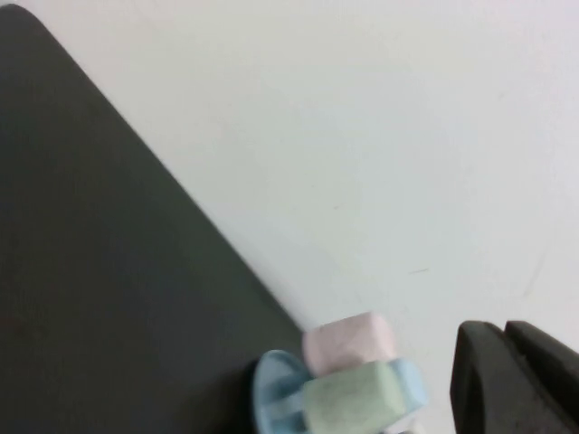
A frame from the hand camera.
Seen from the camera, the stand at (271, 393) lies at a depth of 611 mm.
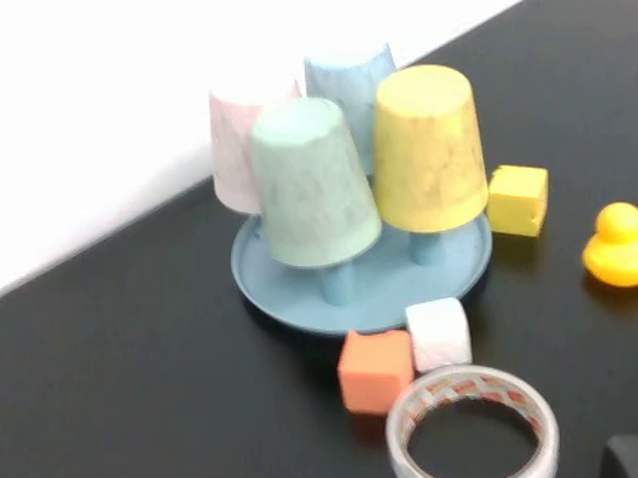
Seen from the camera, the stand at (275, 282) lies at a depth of 631 mm.
